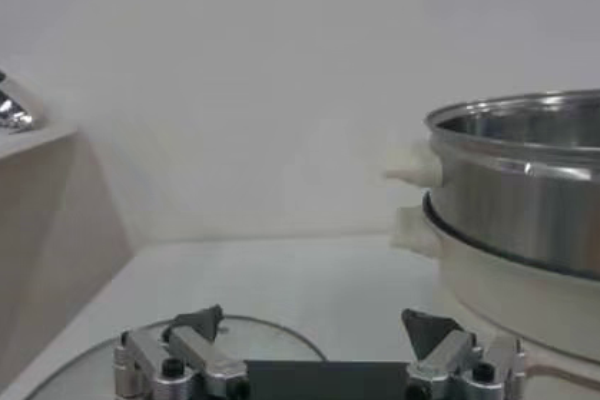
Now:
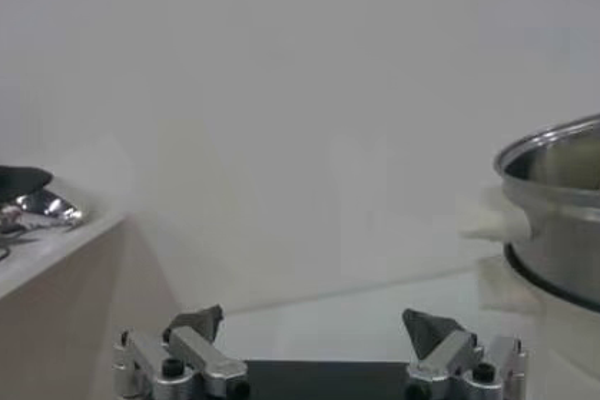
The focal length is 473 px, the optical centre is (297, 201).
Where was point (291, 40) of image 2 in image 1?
out of view
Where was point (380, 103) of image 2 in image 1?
[345, 56]
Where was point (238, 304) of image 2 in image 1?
[177, 233]
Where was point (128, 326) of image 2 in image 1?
[68, 240]
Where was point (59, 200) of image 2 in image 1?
[10, 101]
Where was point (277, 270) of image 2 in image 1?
[223, 204]
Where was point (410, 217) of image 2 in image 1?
[357, 171]
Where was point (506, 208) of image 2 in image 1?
[429, 156]
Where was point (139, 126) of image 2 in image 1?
[103, 40]
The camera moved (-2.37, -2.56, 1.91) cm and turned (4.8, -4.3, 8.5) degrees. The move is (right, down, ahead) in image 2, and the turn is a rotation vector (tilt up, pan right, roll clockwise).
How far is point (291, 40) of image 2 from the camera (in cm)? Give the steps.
Same point in image 1: out of view, so can't triangulate
Depth: about 65.7 cm
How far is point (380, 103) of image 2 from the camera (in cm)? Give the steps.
Same point in image 1: (345, 56)
Lens distortion: small
With the camera's turn undone = (345, 56) rotated by (-4.8, 4.3, -8.5) degrees = (361, 89)
Parallax in x = 361 - 380 = -19 px
Pixels from centre = 361 - 297 = 64 px
Depth = (focal length * move right - pixels from centre * move ahead) / parallax = (473 * (-2.37) - 64 * 1.91) / (-19) = (-1121.01 - 122.24) / (-19) = -1243.25 / (-19) = 65.4 cm
